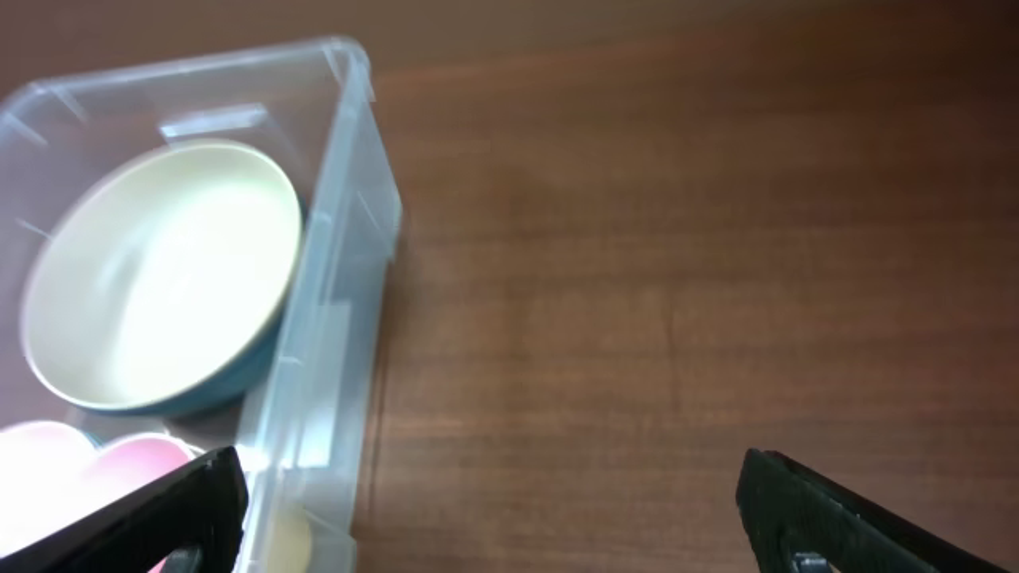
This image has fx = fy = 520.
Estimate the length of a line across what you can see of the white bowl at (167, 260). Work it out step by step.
Actual size ≈ 19.9 cm
Edge pixels: (78, 405), (248, 147)
Apparent size = √((248 - 78)² + (405 - 147)²) = 309 px
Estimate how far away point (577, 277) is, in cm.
38.0
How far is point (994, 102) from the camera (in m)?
0.40
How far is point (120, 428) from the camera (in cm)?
37.2
